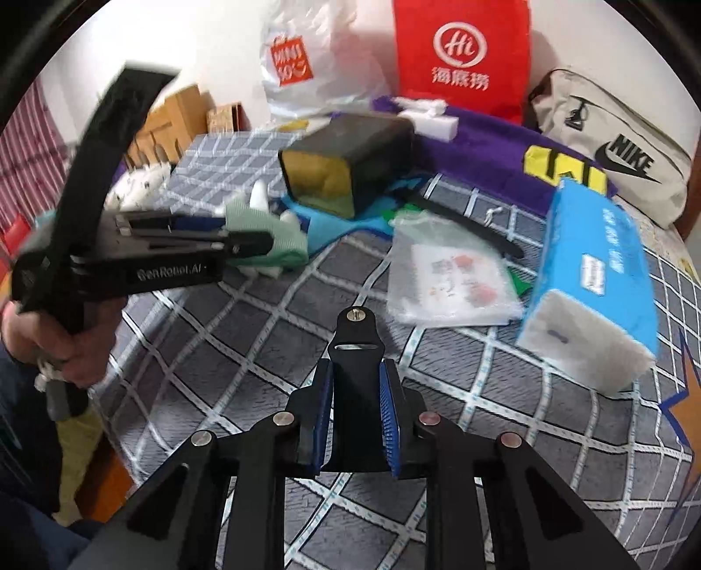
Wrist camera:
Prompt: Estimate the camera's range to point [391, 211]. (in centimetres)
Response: 22.4 cm.

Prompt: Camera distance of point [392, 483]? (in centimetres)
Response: 11.0 cm.

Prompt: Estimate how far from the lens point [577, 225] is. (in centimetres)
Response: 12.7 cm.

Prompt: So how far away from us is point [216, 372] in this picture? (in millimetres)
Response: 149 mm.

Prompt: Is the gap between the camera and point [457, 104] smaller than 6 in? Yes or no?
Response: No.

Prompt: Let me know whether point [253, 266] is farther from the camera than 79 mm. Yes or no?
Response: Yes.

